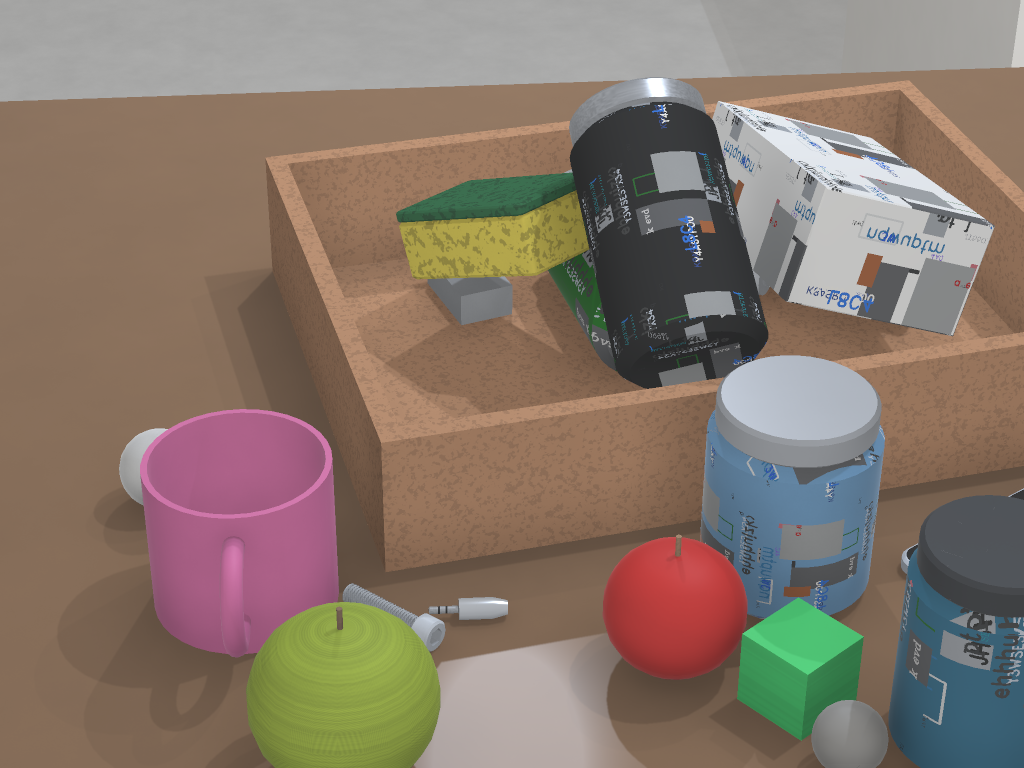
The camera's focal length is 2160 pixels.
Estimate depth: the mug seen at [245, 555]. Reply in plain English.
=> Approximately 95.1 cm.
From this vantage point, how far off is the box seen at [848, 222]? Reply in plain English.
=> 109.3 cm from the camera.
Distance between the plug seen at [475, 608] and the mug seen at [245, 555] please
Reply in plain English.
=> roughly 11.4 cm
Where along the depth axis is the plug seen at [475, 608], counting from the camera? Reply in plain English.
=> Around 99.6 cm.
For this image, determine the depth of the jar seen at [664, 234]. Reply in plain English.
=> Estimated at 105.8 cm.
